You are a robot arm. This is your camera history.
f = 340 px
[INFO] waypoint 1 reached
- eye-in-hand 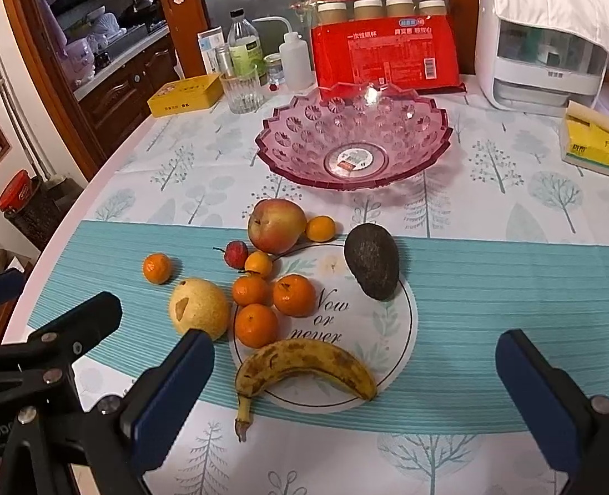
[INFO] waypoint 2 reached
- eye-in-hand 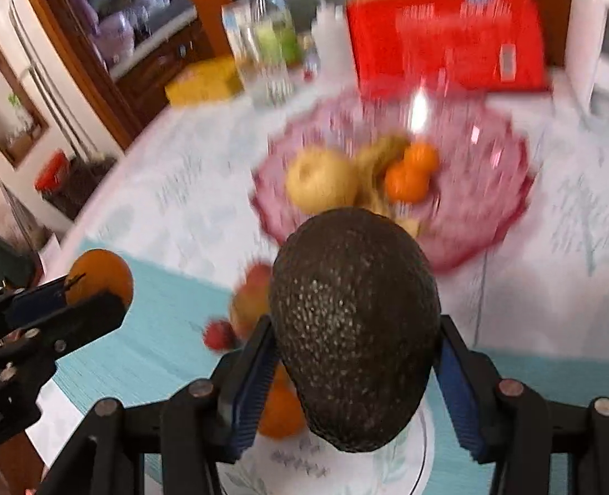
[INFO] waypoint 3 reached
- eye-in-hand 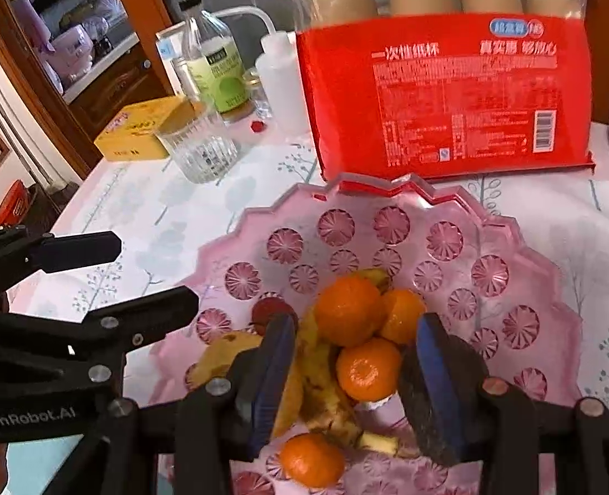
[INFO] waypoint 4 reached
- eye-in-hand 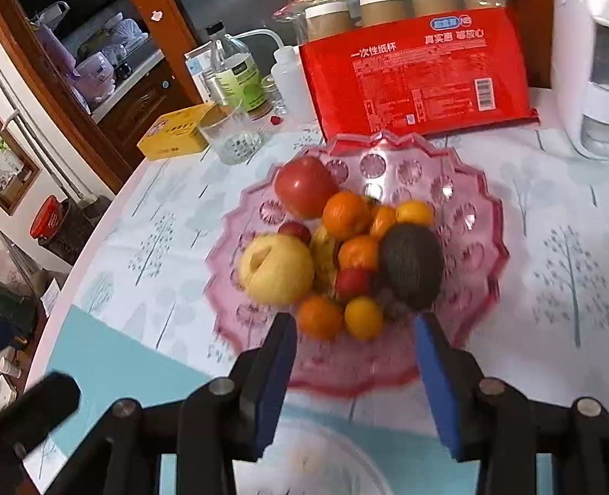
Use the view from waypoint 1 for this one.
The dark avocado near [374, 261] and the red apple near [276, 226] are 4.5 inches apart.
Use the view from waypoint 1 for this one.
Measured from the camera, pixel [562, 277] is 12.4 inches away.
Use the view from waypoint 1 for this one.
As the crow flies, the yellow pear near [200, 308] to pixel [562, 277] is 16.1 inches.
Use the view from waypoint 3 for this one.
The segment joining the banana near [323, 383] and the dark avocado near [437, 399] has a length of 5.7 inches.
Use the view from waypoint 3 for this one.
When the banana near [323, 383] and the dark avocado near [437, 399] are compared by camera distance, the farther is the banana.
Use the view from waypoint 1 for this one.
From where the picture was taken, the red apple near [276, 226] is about 14.7 inches away.
